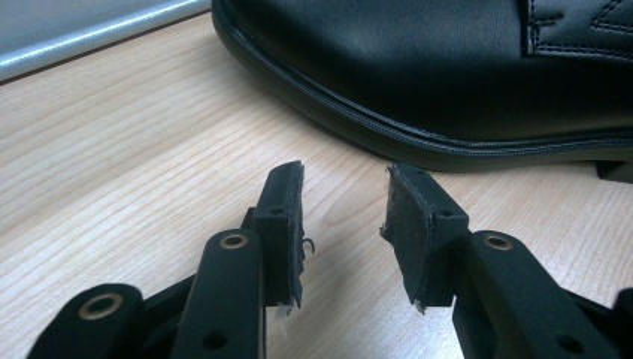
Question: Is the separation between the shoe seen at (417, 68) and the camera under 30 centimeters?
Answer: yes

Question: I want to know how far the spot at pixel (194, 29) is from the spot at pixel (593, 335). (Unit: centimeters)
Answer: It's about 22.1 centimeters.

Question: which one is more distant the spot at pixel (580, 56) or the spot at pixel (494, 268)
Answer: The spot at pixel (580, 56).

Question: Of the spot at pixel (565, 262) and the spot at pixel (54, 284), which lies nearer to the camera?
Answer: The spot at pixel (54, 284), I think.

